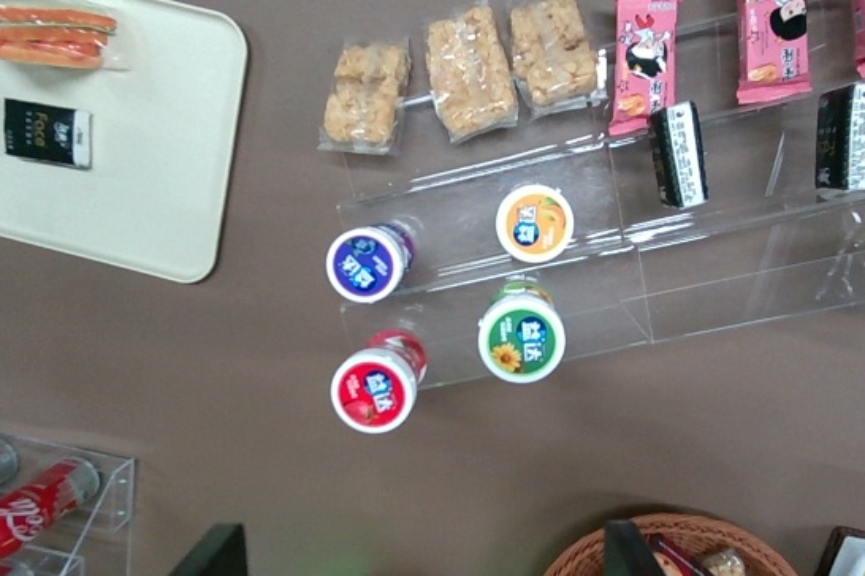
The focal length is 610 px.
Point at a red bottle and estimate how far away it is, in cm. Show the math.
Position in the image: (13, 519)
Opposite edges: (8, 494), (35, 537)
Span in the image = sqrt((35 - 8)^2 + (537 - 494)^2) = 51 px
True span ≈ 5.0 cm
Distance = focal length * true span / span in the image = 610 * 5.0 / 51 = 59.8 cm
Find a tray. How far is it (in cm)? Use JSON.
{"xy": [143, 214], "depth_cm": 62.4}
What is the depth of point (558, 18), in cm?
53.1
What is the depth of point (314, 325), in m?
0.64
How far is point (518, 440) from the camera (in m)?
0.65
